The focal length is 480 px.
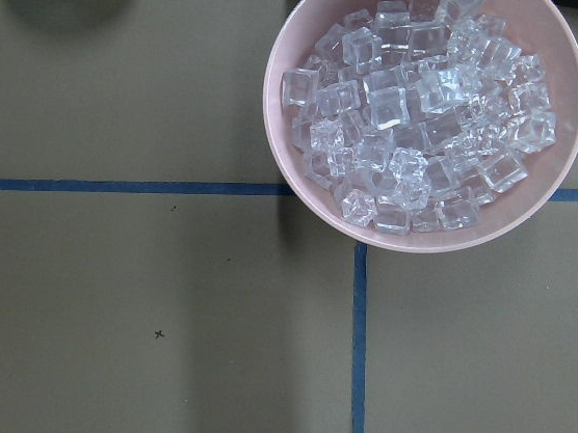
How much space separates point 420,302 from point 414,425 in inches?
3.81

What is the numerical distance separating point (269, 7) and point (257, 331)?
281 mm

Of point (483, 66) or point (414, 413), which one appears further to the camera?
point (414, 413)

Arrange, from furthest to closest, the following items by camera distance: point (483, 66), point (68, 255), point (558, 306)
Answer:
point (68, 255) > point (558, 306) > point (483, 66)

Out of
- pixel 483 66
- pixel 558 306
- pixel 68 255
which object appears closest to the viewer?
pixel 483 66

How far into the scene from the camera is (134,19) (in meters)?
0.427

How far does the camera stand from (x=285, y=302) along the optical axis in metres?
0.403

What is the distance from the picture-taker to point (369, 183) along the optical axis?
344mm

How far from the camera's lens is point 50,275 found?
1.376ft

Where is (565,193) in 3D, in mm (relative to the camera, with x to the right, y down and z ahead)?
(223, -19, 391)

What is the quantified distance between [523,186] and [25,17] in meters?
0.449

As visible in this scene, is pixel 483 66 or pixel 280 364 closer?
pixel 483 66

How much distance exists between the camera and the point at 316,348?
39.9 cm

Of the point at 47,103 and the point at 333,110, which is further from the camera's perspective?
the point at 47,103

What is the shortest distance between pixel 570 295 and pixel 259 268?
0.249 metres

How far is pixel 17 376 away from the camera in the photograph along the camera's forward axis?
16.39 inches

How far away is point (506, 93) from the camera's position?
33.8 cm

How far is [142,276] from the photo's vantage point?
41.3 cm

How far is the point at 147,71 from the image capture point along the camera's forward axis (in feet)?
1.390

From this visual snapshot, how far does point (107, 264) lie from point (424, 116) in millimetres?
287

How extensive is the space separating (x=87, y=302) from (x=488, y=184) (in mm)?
337

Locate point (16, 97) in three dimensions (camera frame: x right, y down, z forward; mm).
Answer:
(-249, -109, 432)

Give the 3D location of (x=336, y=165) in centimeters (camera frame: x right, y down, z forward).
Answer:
(3.4, -3.7, 35.0)
